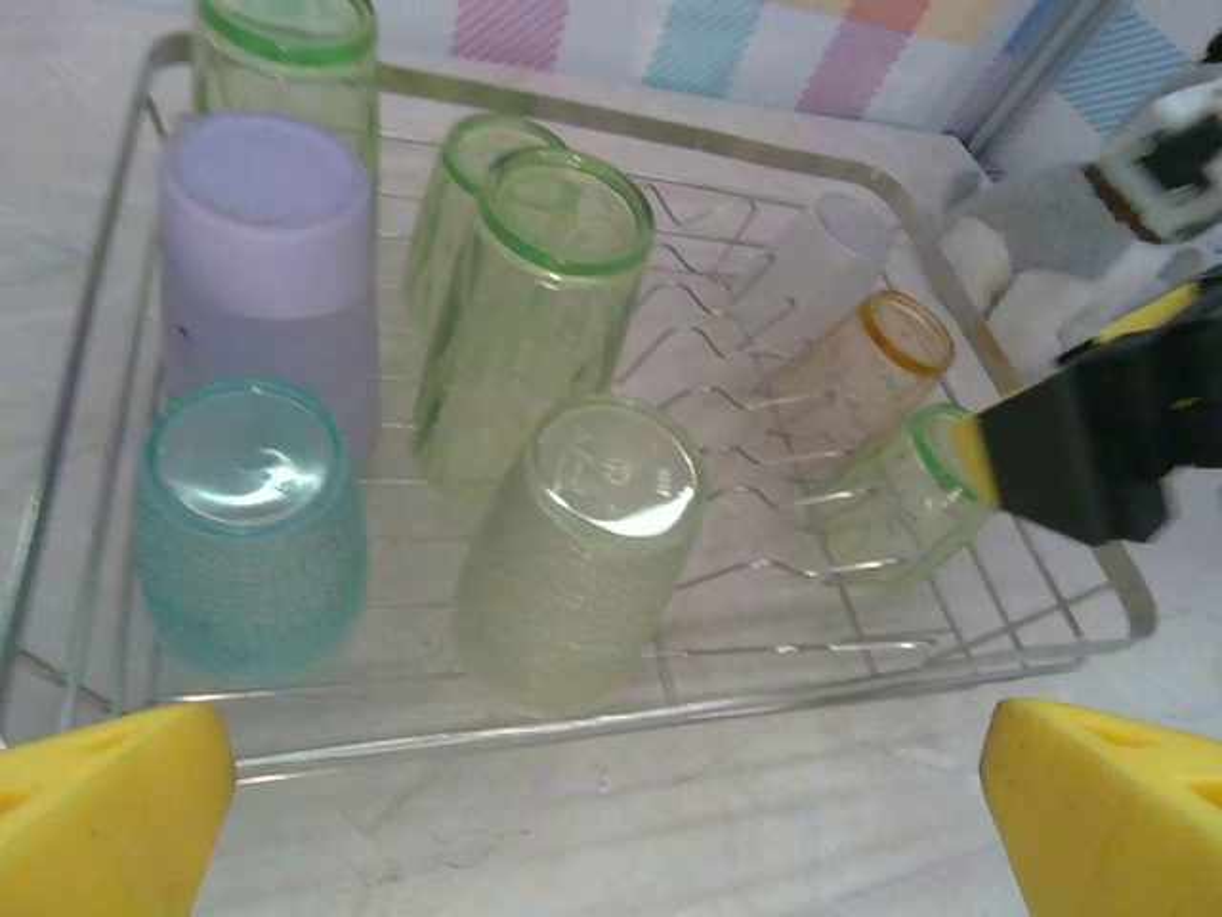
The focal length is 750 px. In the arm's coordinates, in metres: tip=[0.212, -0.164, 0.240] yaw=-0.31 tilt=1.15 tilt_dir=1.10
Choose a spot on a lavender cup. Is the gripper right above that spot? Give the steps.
Lavender cup: pixel (262, 249)
Going straight down, the gripper lands: below the picture
Error right in the picture ≈ -0.079 m
Error up in the picture ≈ 0.150 m
Picture right, in the arm's axes = (cos(yaw), sin(yaw)) = (cos(-0.31), sin(-0.31)) = (0.952, -0.305)
Picture up, in the arm's axes = (-sin(yaw), cos(yaw)) = (0.305, 0.952)
Move = error right × picture right + error up × picture up = -0.079 × (0.952, -0.305) + 0.150 × (0.305, 0.952) = (-0.029, 0.167) m
Target = tip + move = (0.212, -0.164) + (-0.029, 0.167) = (0.183, 0.003) m
Length of the move = √((-0.029)² + 0.167²) = 0.169 m
Lined up (within 0.02 m)? 0.169 ≥ 0.02, so no
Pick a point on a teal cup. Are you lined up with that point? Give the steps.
Teal cup: pixel (249, 526)
Going straight down, the gripper lands: below the picture
Error right in the picture ≈ -0.064 m
Error up in the picture ≈ 0.078 m
Picture right, in the arm's axes = (cos(yaw), sin(yaw)) = (cos(-0.31), sin(-0.31)) = (0.952, -0.305)
Picture up, in the arm's axes = (-sin(yaw), cos(yaw)) = (0.305, 0.952)
Move = error right × picture right + error up × picture up = -0.064 × (0.952, -0.305) + 0.078 × (0.305, 0.952) = (-0.037, 0.094) m
Target = tip + move = (0.212, -0.164) + (-0.037, 0.094) = (0.175, -0.070) m
Length of the move = √((-0.037)² + 0.094²) = 0.101 m
Lined up (within 0.02 m)? 0.101 ≥ 0.02, so no
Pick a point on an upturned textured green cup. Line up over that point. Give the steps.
Upturned textured green cup: pixel (583, 545)
Going straight down, the gripper lands: below the picture
Error right in the picture ≈ 0.025 m
Error up in the picture ≈ 0.085 m
Picture right, in the arm's axes = (cos(yaw), sin(yaw)) = (cos(-0.31), sin(-0.31)) = (0.952, -0.305)
Picture up, in the arm's axes = (-sin(yaw), cos(yaw)) = (0.305, 0.952)
Move = error right × picture right + error up × picture up = 0.025 × (0.952, -0.305) + 0.085 × (0.305, 0.952) = (0.050, 0.073) m
Target = tip + move = (0.212, -0.164) + (0.050, 0.073) = (0.262, -0.091) m
Length of the move = √(0.050² + 0.073²) = 0.088 m
Already lined up (within 0.02 m)? 0.088 ≥ 0.02, so no
